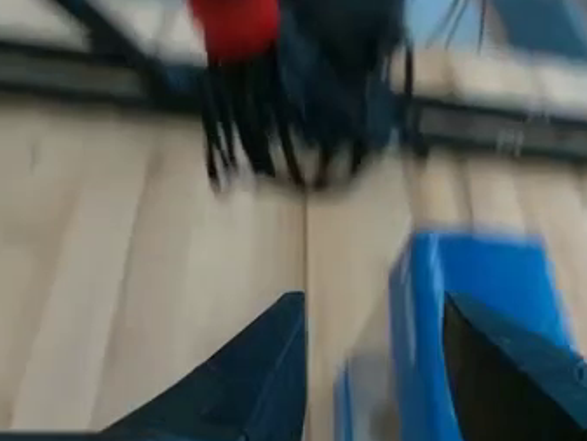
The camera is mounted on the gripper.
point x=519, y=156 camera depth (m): 0.575
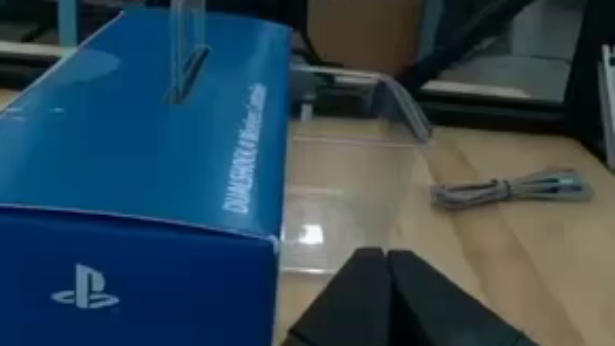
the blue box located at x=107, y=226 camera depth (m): 0.118
